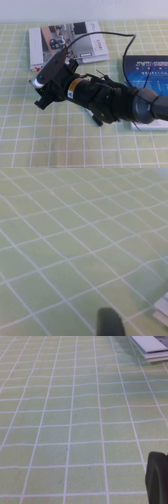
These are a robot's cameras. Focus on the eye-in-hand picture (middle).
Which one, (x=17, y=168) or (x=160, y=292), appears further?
(x=17, y=168)

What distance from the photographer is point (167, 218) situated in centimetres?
52.1

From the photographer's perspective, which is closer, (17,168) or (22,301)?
(22,301)

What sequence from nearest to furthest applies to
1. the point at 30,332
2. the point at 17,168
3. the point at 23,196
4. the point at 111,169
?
the point at 30,332 < the point at 23,196 < the point at 17,168 < the point at 111,169

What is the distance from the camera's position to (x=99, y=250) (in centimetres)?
41.2

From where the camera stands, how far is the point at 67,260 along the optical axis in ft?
1.241

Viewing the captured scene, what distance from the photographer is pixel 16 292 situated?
12.48 inches

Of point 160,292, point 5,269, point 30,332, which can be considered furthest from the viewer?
point 160,292

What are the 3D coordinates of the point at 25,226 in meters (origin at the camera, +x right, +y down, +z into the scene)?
(-0.073, -0.032, 0.411)

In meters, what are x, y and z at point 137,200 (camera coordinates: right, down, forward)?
(0.084, -0.081, 0.546)

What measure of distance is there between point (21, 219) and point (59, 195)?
0.099m

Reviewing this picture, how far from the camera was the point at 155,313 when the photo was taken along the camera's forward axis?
32.9 cm

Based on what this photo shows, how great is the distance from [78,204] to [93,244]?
98 mm

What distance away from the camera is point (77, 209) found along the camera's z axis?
47.8cm

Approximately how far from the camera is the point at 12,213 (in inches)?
16.79

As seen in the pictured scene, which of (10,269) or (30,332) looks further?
(10,269)

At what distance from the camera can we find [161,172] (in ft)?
2.208

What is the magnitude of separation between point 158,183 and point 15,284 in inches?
15.41

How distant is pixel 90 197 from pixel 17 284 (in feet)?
0.772

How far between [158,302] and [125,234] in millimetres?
145

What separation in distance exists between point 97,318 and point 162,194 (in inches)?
13.17

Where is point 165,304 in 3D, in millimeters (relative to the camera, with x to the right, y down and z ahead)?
(78, 51, 329)

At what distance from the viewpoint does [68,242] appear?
40.7 cm
